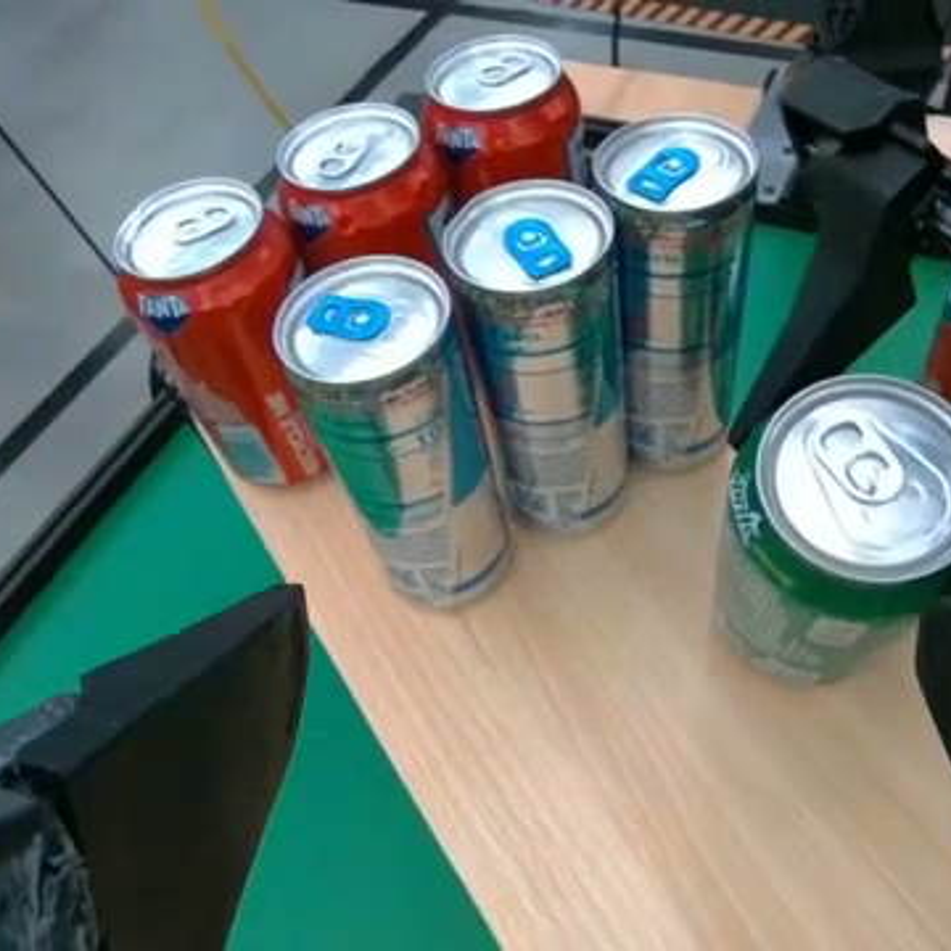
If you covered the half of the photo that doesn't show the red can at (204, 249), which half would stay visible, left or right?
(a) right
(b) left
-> b
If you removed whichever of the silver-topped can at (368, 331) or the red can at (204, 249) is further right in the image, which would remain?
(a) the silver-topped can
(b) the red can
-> b
